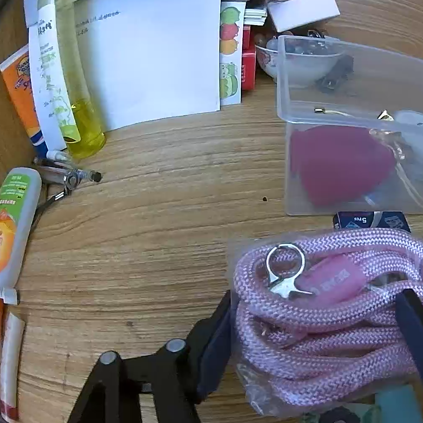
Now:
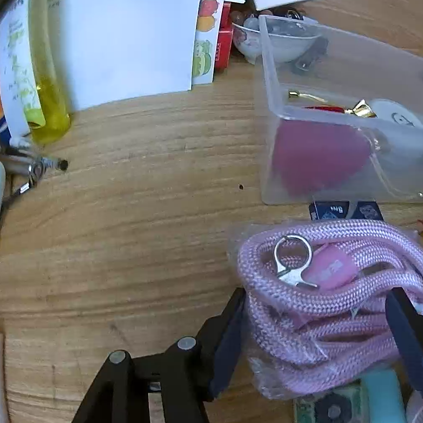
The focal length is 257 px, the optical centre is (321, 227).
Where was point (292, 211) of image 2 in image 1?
[316, 222]
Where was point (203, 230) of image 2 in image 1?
[224, 238]
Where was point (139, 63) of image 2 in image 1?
[169, 86]
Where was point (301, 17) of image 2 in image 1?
[322, 36]
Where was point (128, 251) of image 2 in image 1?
[151, 256]
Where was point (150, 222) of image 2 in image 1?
[174, 230]
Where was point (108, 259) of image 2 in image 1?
[131, 262]
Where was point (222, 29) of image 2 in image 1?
[245, 52]
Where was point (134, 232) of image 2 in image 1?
[159, 238]
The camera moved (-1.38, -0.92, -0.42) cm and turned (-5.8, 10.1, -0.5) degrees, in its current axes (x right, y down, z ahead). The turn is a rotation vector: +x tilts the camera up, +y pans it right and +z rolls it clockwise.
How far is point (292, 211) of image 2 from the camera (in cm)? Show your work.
Same point in image 1: (316, 222)
Lens distortion: small
Without the rotation = (316, 222) rotated by (5.8, -10.1, 0.5) degrees = (270, 195)
Parallax in x = 270 - 292 = -22 px
Pixels from centre = 270 - 321 = -51 px
Depth = (focal length * move right - pixels from centre * move ahead) / parallax = (257 * (-1.38) - (-51) * (-0.42)) / (-22) = (-354.66 - 21.42) / (-22) = -376.08 / (-22) = 17.1 cm
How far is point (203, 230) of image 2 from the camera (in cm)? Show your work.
Same point in image 1: (224, 238)
Lens distortion: too large to triangulate
Estimated depth ≈ 13.5 cm
